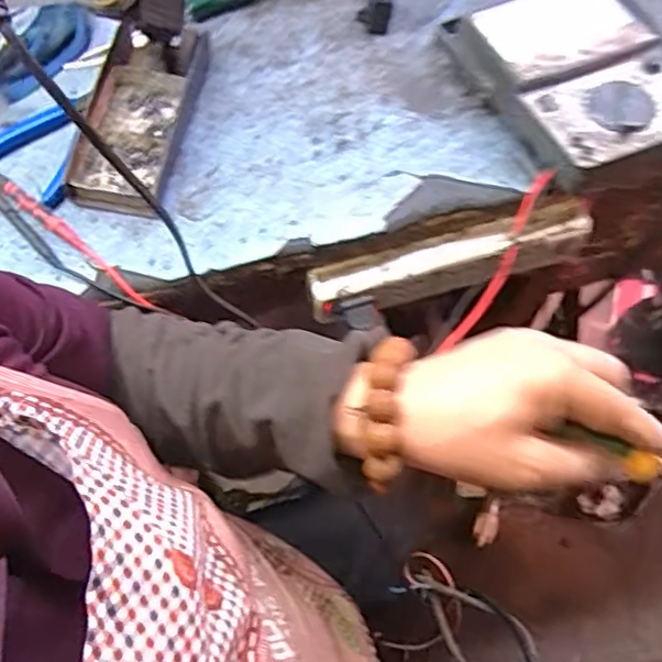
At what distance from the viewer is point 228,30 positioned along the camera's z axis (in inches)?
23.30

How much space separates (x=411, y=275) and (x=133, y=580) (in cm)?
35.7

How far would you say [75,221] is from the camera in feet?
1.62

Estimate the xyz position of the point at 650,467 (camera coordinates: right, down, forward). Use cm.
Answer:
(17.6, 7.6, 39.4)

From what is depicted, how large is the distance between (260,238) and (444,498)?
2.635 ft

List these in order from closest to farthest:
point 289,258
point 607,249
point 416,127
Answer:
point 289,258 < point 416,127 < point 607,249

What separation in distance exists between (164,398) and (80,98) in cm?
27.3

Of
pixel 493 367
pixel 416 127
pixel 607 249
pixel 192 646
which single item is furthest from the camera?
pixel 607 249

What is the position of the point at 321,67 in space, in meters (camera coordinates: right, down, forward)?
(-0.009, -0.211, 0.571)

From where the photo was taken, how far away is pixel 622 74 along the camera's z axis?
0.51 m

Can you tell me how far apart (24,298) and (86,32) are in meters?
0.30

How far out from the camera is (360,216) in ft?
1.64

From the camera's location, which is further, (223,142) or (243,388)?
(223,142)

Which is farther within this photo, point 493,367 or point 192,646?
point 493,367

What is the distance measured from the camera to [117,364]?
43.6 centimetres

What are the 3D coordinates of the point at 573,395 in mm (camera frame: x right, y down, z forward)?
(119, 32, 349)

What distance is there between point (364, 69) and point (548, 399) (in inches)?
13.39

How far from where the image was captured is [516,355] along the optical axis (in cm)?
37.0

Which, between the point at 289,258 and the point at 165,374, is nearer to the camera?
the point at 165,374

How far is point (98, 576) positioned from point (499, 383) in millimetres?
230

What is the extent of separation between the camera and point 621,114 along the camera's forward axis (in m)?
0.49

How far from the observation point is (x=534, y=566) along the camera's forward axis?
1152 mm

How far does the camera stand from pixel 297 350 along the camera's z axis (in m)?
0.41
